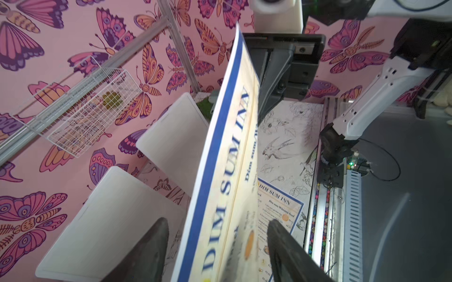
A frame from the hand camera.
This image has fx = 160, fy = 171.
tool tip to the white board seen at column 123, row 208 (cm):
44
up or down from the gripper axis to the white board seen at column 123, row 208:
down
